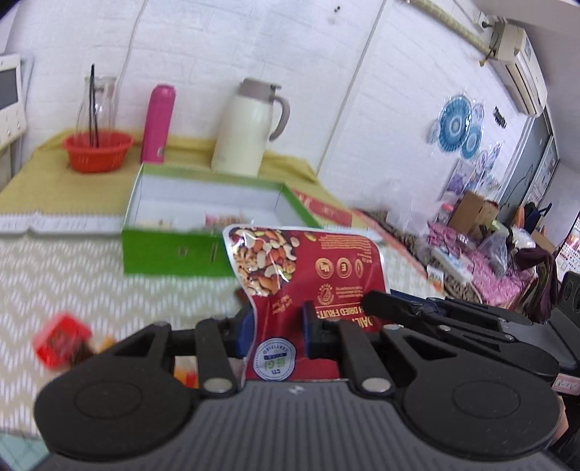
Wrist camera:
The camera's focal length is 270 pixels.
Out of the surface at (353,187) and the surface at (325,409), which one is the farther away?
surface at (353,187)

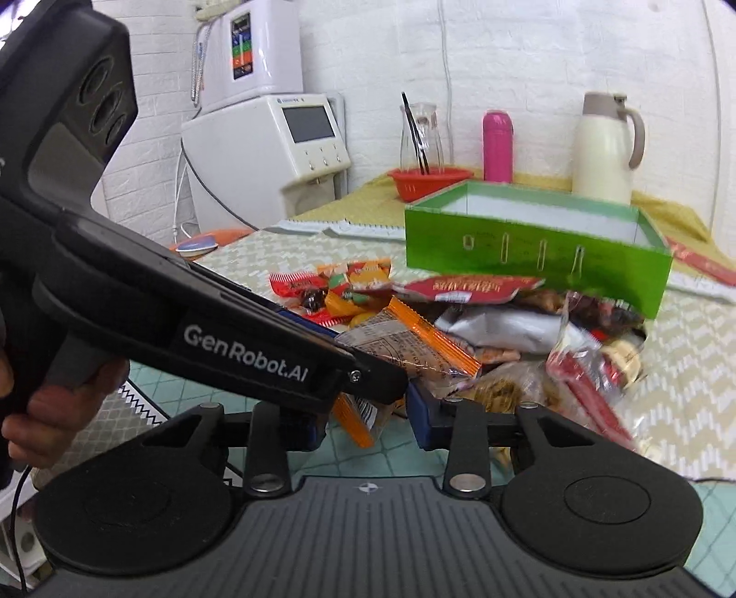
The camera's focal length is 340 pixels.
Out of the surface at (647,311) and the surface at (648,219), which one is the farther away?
surface at (648,219)

